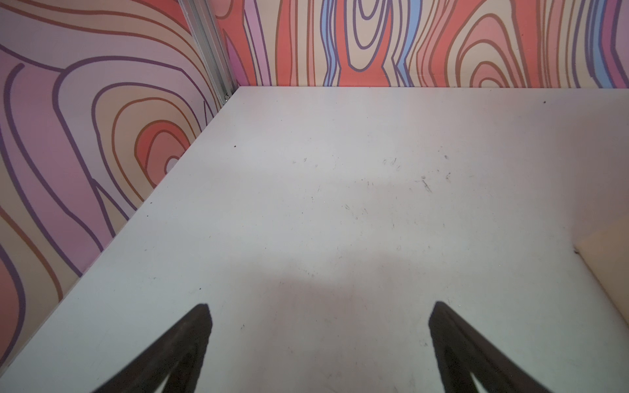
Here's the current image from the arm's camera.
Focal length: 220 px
Operator: Which of these is closer to the viewer: the surface at column 138, row 165 or the surface at column 173, row 285?
Robot: The surface at column 173, row 285
Operator: Length of the straight line joining the surface at column 173, row 285 and the surface at column 560, row 214?
Robot: About 341 millimeters
Operator: What's the range from the camera to the surface at column 330, row 24?
Robot: About 360 millimeters
Operator: Distance from camera to the surface at column 560, row 214: does it exceed 90 millimeters?
Robot: Yep
Operator: depth from camera for the surface at column 512, row 137
Robot: About 265 millimeters
Operator: Estimate how far from the lens the surface at column 171, row 13 is.
Robot: About 335 millimeters
Operator: What distance is the surface at column 57, row 193 from the camera at?
Robot: About 227 millimeters
Operator: Estimate the distance that separates the surface at column 138, row 165 and the surface at column 171, row 13.
Robot: About 224 millimeters
